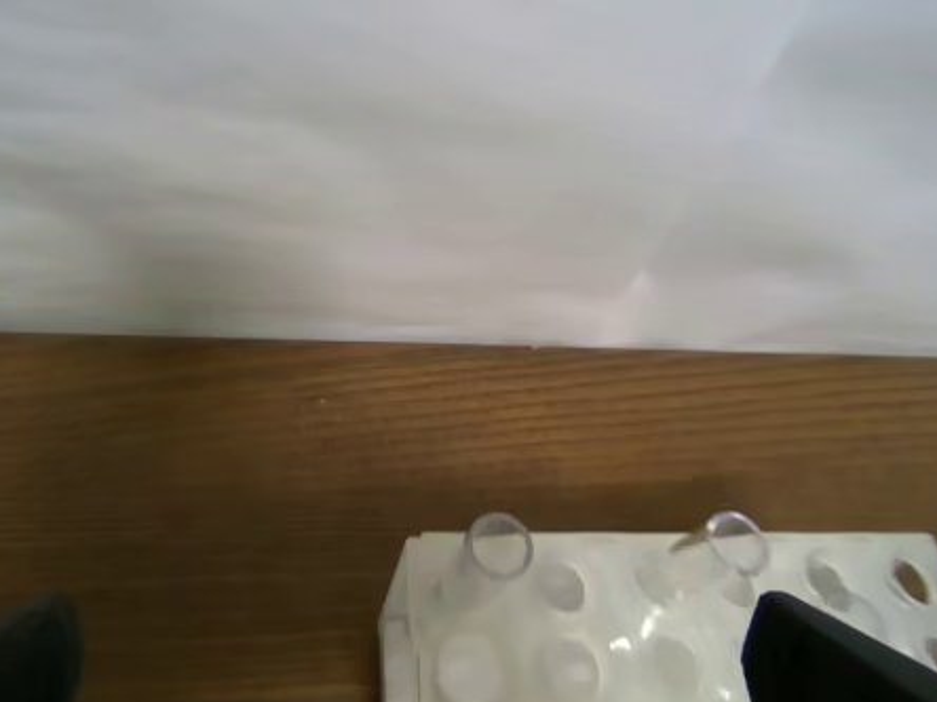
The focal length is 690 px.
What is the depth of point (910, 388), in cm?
38.8
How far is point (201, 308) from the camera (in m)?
0.33
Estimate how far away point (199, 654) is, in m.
0.26
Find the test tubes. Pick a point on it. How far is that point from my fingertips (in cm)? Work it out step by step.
Where the fingertips would meet: pixel (410, 632), depth ~ 9.7 cm
Test tubes: pixel (501, 553), depth ~ 20.5 cm
Forward = object depth - fingertip depth = 20.5 - 9.7 = 10.8 cm
Right of the fingertips ~ 2.7 cm
Down from the fingertips ~ 1.6 cm
Distance = sqrt(forward**2 + right**2 + down**2) = sqrt(10.8**2 + 2.7**2 + 1.6**2) = 11.2 cm
